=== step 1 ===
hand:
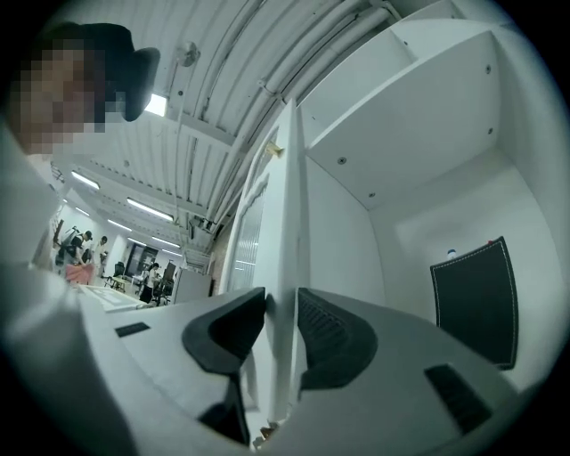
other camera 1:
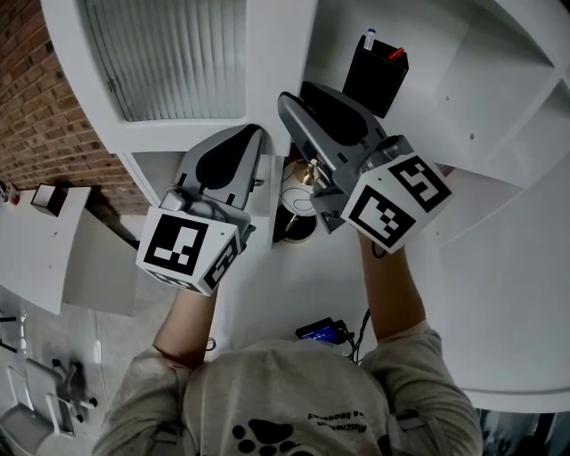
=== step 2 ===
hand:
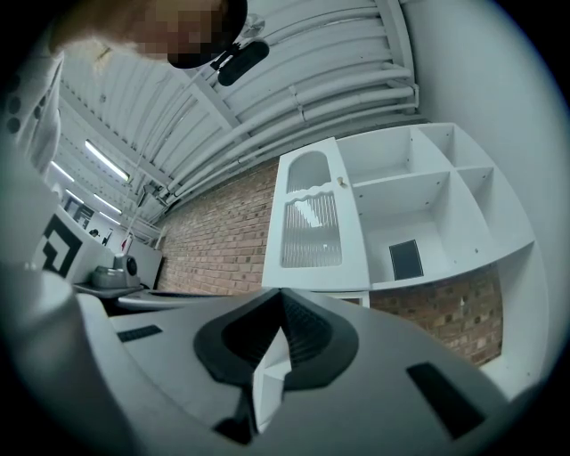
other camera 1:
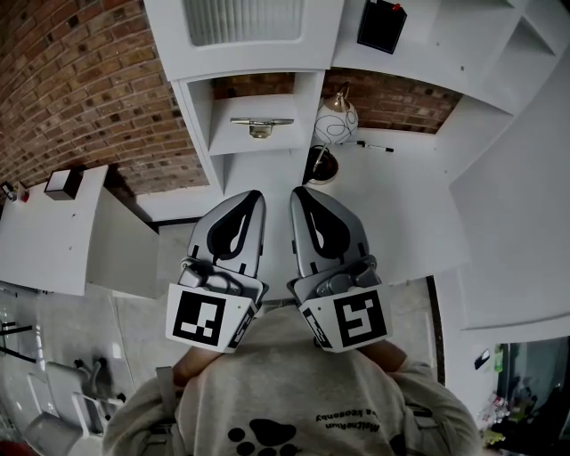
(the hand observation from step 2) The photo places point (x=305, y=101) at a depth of 83.1 cm.
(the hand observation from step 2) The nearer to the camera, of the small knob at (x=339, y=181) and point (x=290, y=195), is the small knob at (x=339, y=181).
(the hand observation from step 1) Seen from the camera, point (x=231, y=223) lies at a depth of 225.7 cm.
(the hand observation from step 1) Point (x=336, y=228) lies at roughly 18.7 cm from the camera.
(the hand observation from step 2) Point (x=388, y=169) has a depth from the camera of 61.8 cm.
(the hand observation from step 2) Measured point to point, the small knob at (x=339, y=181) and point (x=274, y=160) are 110.4 cm apart.
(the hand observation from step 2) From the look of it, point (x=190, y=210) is 182.7 cm from the camera.
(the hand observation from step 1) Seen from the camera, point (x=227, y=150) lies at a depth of 132.6 cm.
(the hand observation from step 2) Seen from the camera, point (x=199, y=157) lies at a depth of 133.4 cm.
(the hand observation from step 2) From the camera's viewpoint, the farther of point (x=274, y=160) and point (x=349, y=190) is point (x=274, y=160).
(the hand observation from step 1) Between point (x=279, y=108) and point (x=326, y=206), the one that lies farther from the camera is point (x=279, y=108).
